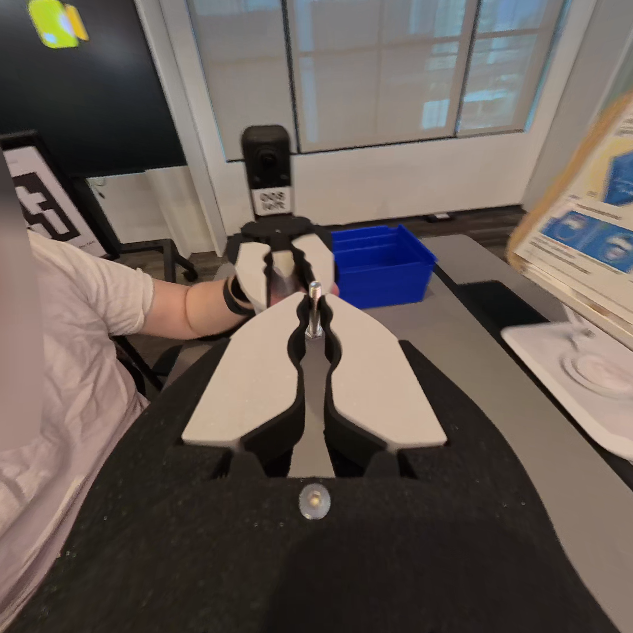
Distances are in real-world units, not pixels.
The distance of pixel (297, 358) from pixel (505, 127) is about 143.9 inches.
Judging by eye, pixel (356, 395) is 2.9 inches from the camera.
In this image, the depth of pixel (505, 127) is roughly 103.1 inches.
